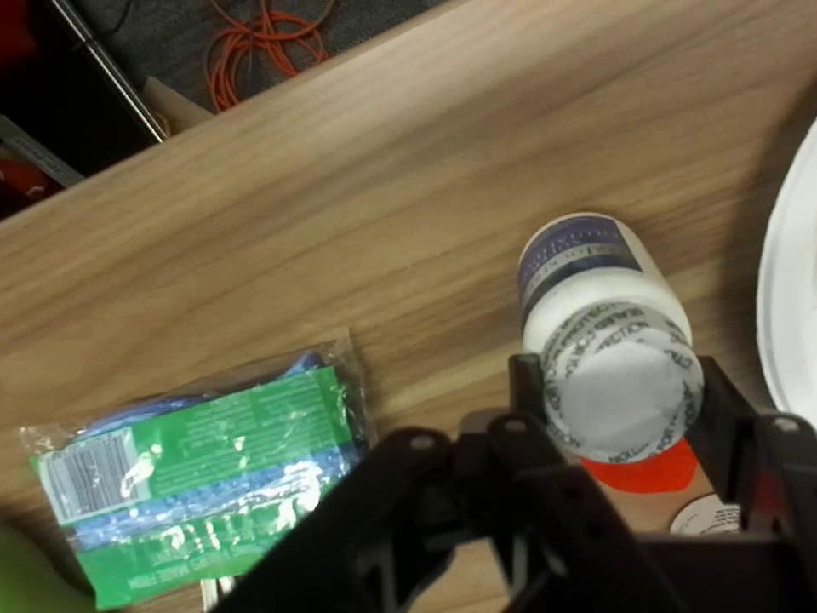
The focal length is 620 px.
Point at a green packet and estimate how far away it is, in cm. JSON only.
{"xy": [178, 492], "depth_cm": 23.4}
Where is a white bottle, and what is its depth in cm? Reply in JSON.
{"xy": [605, 326], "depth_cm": 14.8}
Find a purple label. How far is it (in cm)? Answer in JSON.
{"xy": [579, 245], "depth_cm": 18.6}
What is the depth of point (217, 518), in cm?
23.5
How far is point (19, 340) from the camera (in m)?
0.245
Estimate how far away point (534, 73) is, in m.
0.206
